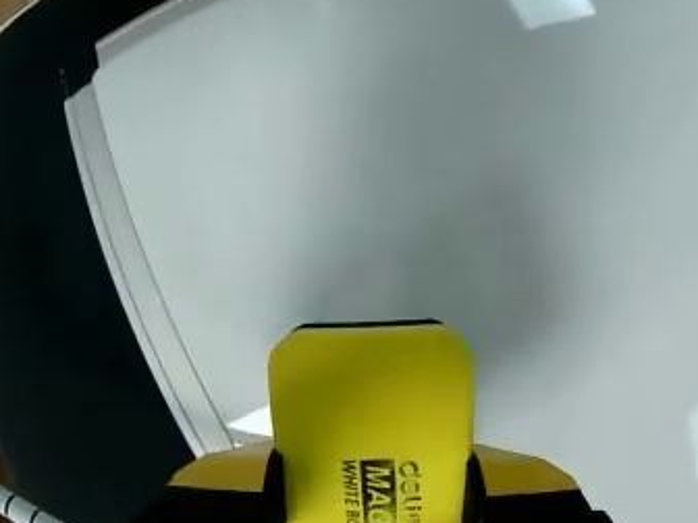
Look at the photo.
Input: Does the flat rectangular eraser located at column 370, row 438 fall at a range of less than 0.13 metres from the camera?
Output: yes
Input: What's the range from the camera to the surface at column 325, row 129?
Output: 0.164 metres
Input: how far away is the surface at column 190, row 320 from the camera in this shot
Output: 0.161 metres
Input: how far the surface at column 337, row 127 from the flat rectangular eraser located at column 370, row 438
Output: 0.117 metres
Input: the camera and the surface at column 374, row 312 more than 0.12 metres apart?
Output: yes
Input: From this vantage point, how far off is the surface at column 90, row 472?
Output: 0.159 metres
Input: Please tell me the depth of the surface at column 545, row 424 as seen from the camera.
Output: 0.156 metres
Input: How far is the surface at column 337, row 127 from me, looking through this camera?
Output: 0.164 metres
